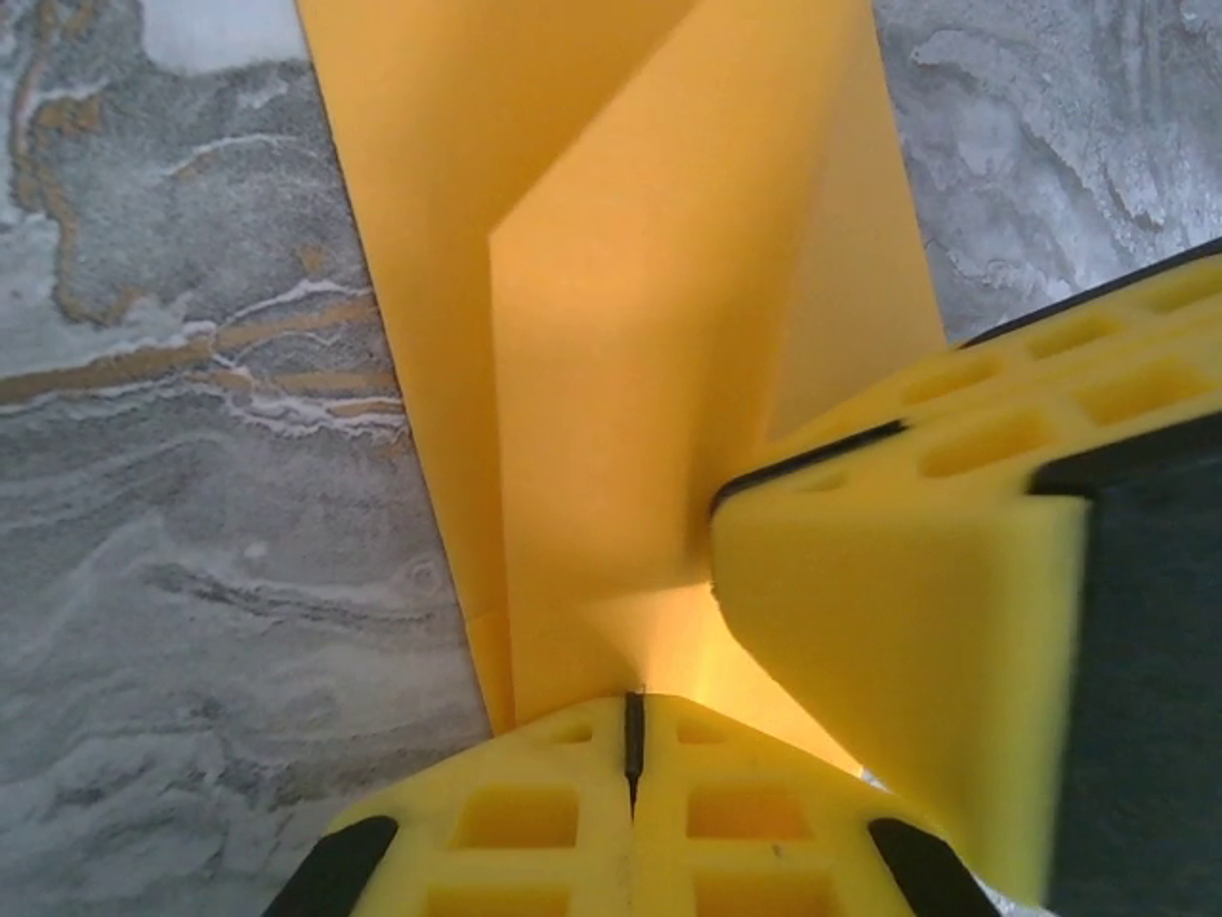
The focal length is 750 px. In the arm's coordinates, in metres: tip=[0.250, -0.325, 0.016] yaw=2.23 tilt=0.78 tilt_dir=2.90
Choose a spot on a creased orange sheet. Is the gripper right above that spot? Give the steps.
Creased orange sheet: at (611, 344)
Going straight down, the gripper lands at: (631, 741)
Gap right in the image ~ -0.004 m
Gap up in the image ~ 0.049 m
Image right, in the arm's axes = (cos(yaw), sin(yaw)) = (cos(2.23), sin(2.23)) = (-0.612, 0.790)
Image up, in the arm's axes = (-sin(yaw), cos(yaw)) = (-0.790, -0.612)
Move = gap right * image right + gap up * image up = -0.004 * (-0.612, 0.790) + 0.049 * (-0.790, -0.612) = (-0.036, -0.033) m
New position = tip + move = (0.250, -0.325) + (-0.036, -0.033) = (0.214, -0.358) m
Length of the move = sqrt((-0.036)**2 + (-0.033)**2) = 0.049 m
Lined up (within 0.02 m)? 0.049 >= 0.02, so no
